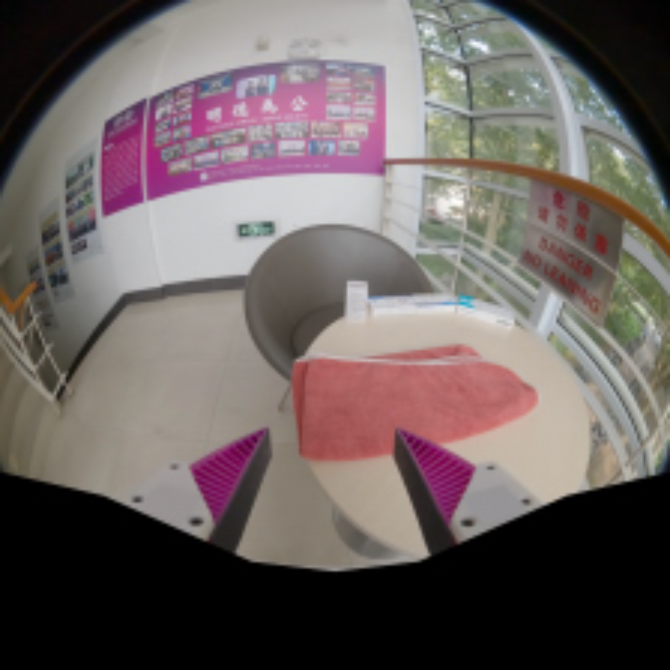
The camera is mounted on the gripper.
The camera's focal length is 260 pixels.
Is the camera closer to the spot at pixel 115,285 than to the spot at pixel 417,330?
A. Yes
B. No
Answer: B
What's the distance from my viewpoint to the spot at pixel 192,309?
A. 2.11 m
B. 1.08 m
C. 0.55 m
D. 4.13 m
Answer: A
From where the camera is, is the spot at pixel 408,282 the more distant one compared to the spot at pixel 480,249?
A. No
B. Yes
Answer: A
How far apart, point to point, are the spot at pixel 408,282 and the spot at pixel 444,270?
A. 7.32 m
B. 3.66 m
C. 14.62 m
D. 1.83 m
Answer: D
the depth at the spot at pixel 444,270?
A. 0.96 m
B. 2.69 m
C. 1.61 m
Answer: B
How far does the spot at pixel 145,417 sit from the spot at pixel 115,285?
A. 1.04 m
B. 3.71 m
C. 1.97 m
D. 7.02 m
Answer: C
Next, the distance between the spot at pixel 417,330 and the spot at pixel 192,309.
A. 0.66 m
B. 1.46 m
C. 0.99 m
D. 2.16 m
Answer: D
